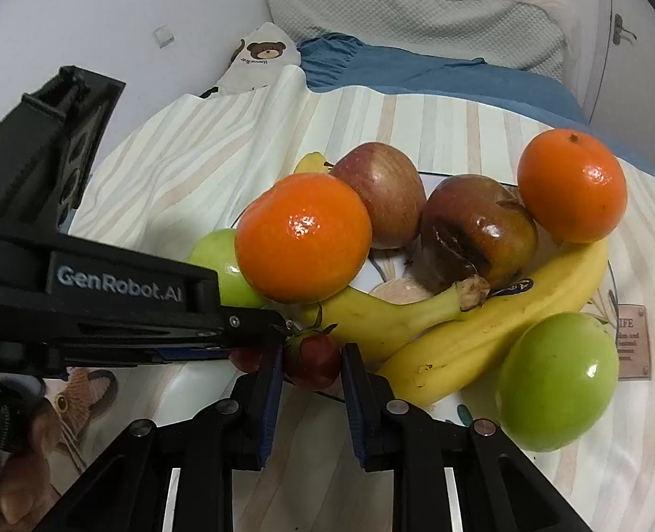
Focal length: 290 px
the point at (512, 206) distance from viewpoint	0.118 m
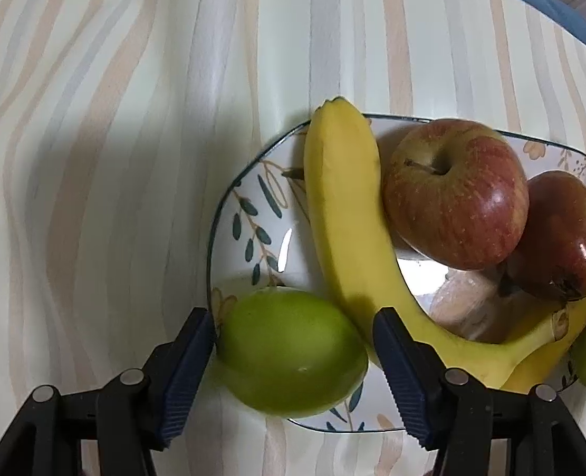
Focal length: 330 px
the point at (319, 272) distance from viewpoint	0.155 m
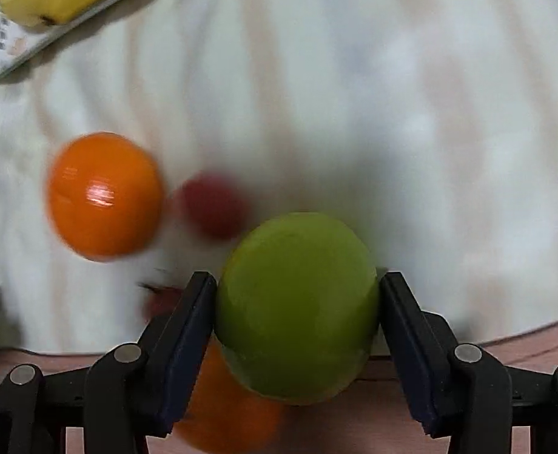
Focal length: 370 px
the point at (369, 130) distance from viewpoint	0.117 m
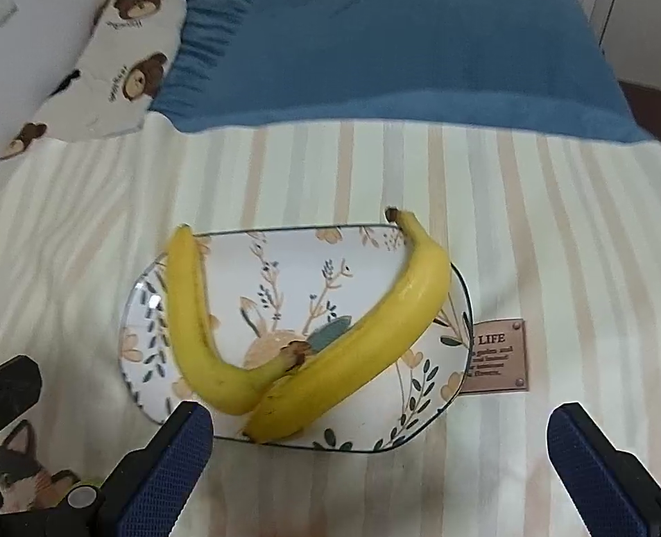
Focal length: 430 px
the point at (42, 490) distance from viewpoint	0.255 m
